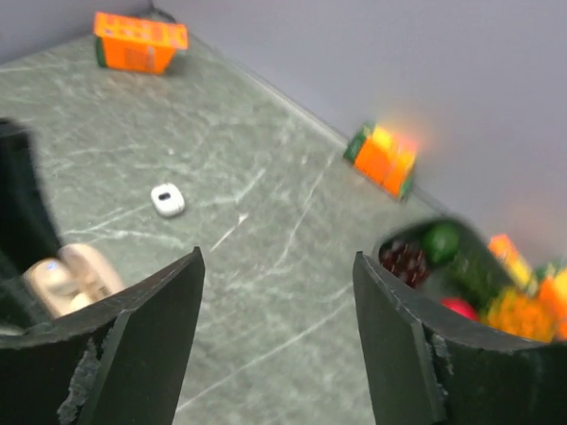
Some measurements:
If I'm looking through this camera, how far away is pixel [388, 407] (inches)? Pixel [388, 407] sits about 3.4 inches away.
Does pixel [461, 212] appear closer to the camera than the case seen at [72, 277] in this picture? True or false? False
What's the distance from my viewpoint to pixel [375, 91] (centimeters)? Approximately 73.8 centimeters.
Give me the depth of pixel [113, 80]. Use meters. The camera is 0.725 meters from pixel [113, 80].
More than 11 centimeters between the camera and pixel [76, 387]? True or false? False
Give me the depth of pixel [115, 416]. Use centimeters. About 7.5 centimeters from the camera.
